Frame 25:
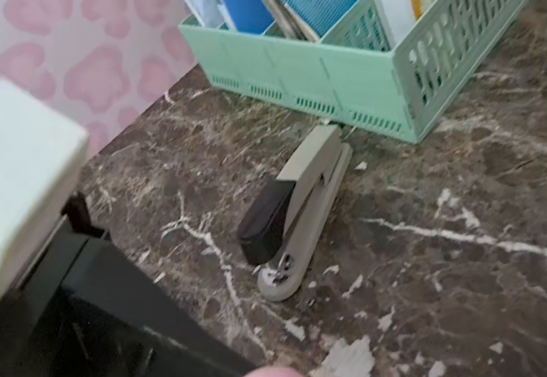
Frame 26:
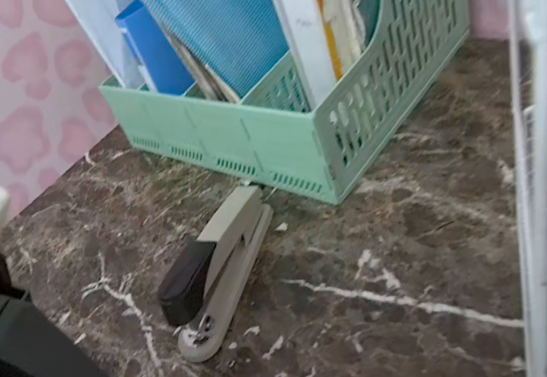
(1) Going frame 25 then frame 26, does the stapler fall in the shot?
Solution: yes
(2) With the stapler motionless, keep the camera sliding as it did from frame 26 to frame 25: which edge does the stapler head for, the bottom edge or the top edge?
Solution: the top edge
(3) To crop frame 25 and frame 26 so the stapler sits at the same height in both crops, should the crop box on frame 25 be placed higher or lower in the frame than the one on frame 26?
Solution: higher
